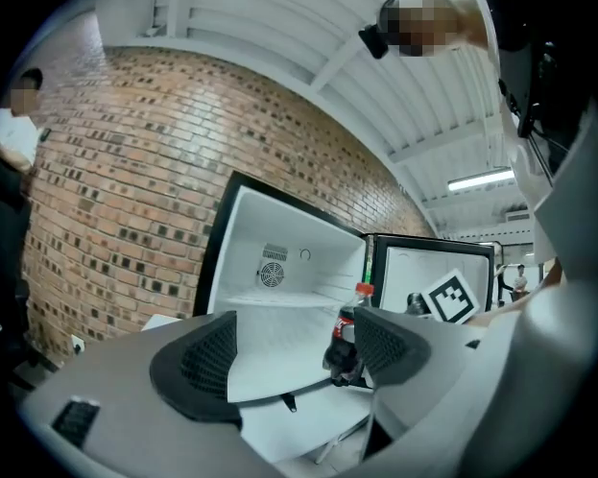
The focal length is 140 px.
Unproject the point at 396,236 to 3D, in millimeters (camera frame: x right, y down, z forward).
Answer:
(284, -7, 375)

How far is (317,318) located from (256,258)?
0.999 ft

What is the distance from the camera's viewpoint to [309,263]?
0.567m

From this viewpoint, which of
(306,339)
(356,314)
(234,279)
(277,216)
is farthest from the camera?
(306,339)

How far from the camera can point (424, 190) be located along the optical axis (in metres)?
2.367

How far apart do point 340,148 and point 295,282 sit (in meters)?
1.277

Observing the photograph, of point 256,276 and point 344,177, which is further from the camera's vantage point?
point 344,177

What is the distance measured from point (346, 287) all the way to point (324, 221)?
0.234 metres

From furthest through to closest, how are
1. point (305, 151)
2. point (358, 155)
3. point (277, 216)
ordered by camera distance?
point (358, 155) > point (305, 151) > point (277, 216)

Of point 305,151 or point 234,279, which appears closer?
point 234,279

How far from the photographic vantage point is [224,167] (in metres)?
0.667

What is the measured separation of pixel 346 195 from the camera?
116.1cm

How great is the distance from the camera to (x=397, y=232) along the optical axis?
66.94 inches

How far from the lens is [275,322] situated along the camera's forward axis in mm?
470

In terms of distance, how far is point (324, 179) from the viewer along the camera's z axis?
1043 millimetres

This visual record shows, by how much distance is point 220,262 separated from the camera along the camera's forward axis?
21.0cm

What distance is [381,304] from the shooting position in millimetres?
355

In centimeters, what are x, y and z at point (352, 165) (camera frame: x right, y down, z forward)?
(52.0, -71.1, 127.0)

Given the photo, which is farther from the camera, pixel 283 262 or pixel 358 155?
pixel 358 155

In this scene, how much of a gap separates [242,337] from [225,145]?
0.910 m

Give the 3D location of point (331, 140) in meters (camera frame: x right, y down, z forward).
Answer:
(0.295, -0.887, 1.144)

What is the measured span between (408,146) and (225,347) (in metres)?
2.769

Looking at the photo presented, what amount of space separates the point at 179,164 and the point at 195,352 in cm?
85.2
